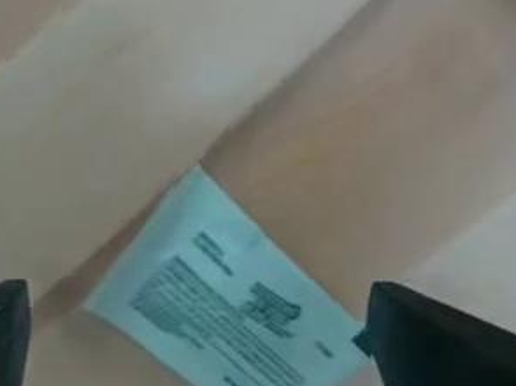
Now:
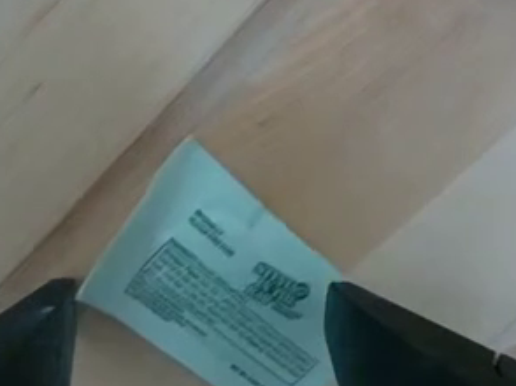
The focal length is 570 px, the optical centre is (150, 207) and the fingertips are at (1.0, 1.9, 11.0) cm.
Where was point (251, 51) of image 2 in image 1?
[294, 99]
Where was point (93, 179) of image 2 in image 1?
[133, 206]
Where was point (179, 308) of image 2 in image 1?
[178, 321]
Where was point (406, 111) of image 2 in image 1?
[428, 160]
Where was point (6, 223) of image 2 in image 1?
[52, 240]
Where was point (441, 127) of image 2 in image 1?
[460, 176]
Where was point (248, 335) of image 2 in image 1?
[241, 350]
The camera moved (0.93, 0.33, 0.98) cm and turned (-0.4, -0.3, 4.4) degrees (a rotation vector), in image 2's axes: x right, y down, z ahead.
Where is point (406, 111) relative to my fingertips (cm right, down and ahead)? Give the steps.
Match in image 1: (428, 160)
Lens distortion: small
Without the rotation = (428, 160) rotated by (0.4, 0.3, -4.4) degrees = (427, 134)
Shift in y = 134 - 111 = 23 px
Pixels from centre = 134 - 207 = -73 px
Depth = (focal length * move down - pixels from centre * move ahead) / shift = (570 * 0.33 - (-73) * 0.98) / 23 = (188.1 - (-71.54)) / 23 = 259.64 / 23 = 11.3 cm
Right of the camera = (x - centre x) * depth / focal length = (406 - 150) * 11.3 / 570 = 5.1 cm
Down from the camera = (y - centre y) * depth / focal length = (111 - 207) * 11.3 / 570 = -1.9 cm
From the fingertips = (right, down, depth) - fingertips = (5.1, -1.9, 11.3) - (1.0, 1.9, 11.0) = (4.1, -3.8, 0.3) cm
Between the fingers? no
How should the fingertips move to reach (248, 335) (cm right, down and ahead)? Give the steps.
Match in image 1: (241, 350)
Lens distortion: small
Without the rotation = (241, 350) rotated by (0.4, 0.3, -4.4) degrees = (254, 338)
Shift in x = 254 - 248 = 6 px, too small to triangulate
Depth by eye: about 11.5 cm
Right of the camera = (x - centre x) * depth / focal length = (248 - 150) * 11.5 / 570 = 2.0 cm
Down from the camera = (y - centre y) * depth / focal length = (335 - 207) * 11.5 / 570 = 2.6 cm
From the fingertips = (right, down, depth) - fingertips = (2.0, 2.6, 11.5) - (1.0, 1.9, 11.0) = (1.0, 0.7, 0.5) cm
Between the fingers? yes
